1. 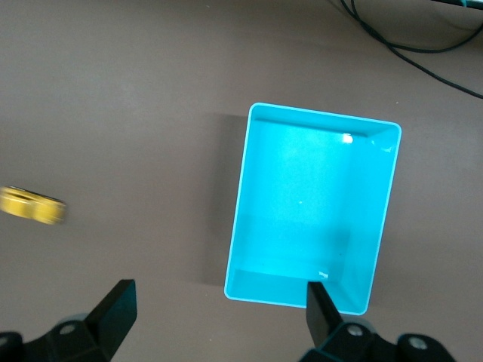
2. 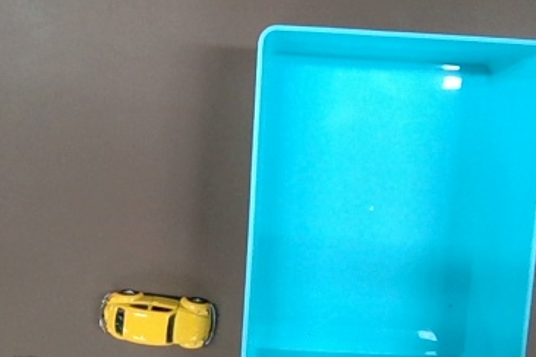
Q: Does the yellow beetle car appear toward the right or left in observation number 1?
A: left
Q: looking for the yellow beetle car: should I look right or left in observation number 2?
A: left
